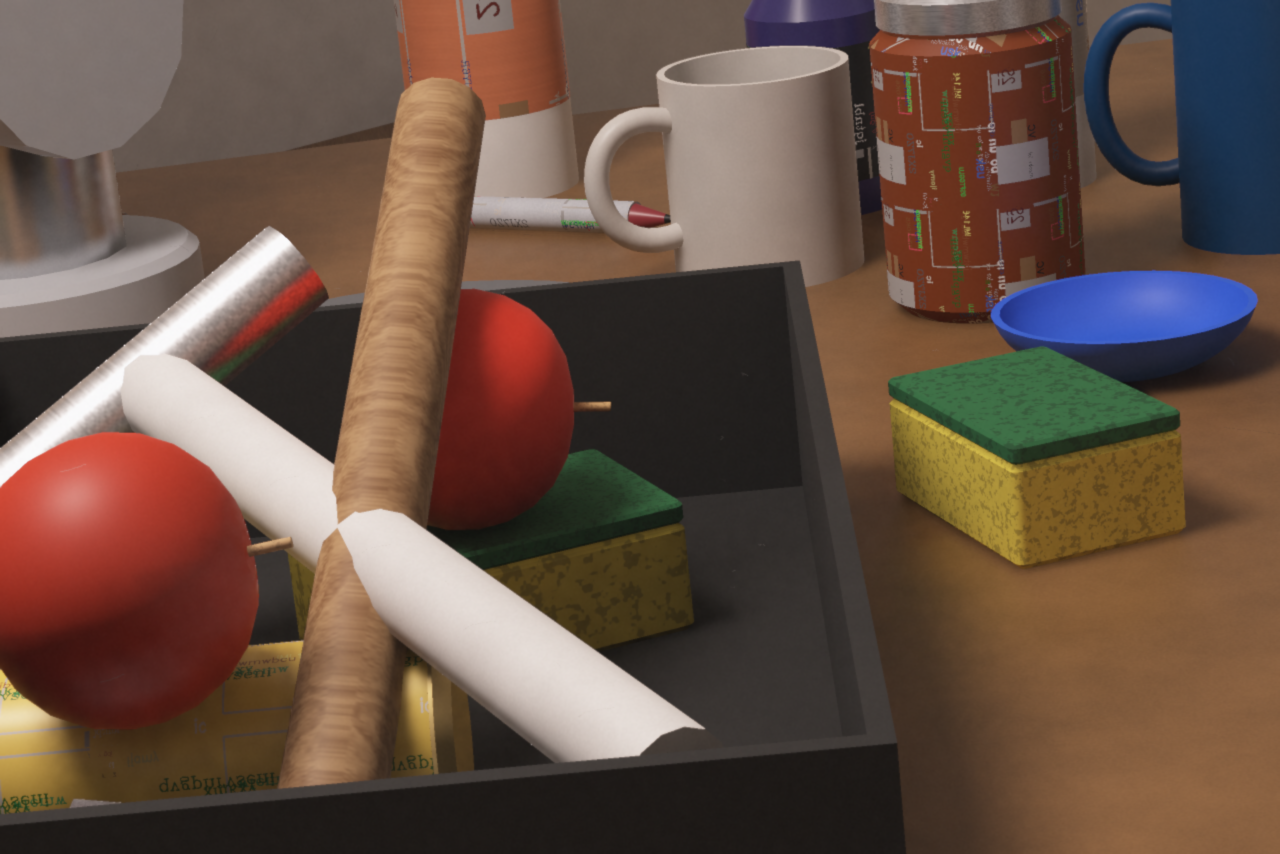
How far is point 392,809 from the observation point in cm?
59.9

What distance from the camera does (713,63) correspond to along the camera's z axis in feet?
4.13

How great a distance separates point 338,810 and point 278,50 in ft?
13.79

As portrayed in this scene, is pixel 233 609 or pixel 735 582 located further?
pixel 735 582

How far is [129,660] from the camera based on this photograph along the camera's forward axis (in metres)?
0.67

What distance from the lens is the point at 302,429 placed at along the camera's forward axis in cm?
96.9

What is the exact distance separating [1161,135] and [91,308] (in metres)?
0.51

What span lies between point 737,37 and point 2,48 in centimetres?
331.4

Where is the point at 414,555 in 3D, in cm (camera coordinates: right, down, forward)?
(-5.2, 3.0, 71.4)

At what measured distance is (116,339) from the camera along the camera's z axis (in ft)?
3.15

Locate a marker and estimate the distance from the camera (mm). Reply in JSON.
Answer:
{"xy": [554, 214], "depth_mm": 1340}

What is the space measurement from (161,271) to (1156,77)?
55.9cm

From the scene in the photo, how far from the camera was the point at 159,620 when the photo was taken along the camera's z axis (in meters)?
0.67

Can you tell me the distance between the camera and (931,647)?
0.84 meters

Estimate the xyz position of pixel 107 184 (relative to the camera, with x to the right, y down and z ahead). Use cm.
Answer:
(-21.3, -9.7, 123.3)

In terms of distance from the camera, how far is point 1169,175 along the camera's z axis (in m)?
1.23

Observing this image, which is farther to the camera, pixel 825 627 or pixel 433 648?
pixel 825 627

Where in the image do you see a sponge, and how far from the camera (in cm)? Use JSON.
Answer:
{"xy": [1038, 455], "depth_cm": 88.2}

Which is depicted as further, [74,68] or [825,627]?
[74,68]
